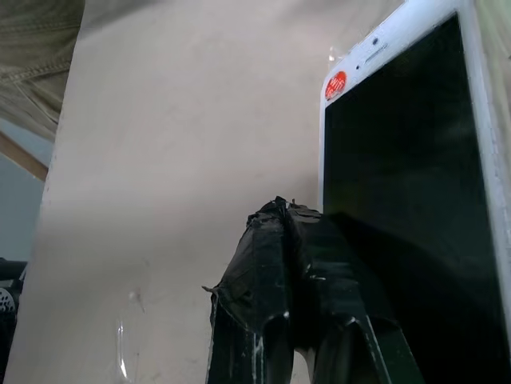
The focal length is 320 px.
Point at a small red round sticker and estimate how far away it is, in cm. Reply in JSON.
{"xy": [336, 84], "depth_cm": 12.1}
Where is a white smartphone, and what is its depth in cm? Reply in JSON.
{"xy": [425, 58], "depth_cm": 8.3}
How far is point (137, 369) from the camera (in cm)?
11.7
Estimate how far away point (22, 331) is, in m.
0.144
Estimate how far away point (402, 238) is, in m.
0.078
